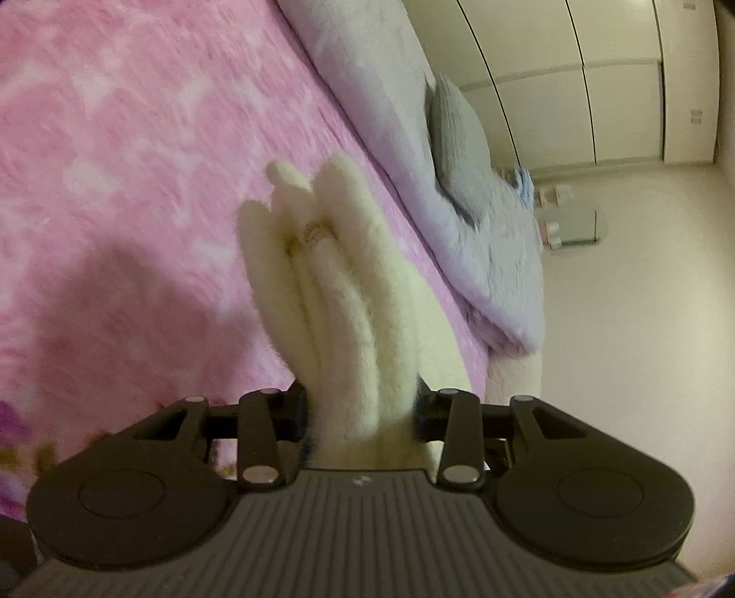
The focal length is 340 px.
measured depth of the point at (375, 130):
72.7 centimetres
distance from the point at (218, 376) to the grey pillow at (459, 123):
90.7 centimetres
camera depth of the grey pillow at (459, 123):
88.4 centimetres
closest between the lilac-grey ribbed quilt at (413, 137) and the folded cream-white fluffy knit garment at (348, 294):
The folded cream-white fluffy knit garment
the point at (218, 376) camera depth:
38.6 centimetres
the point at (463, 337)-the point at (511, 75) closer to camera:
The point at (463, 337)
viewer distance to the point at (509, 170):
199.5 centimetres
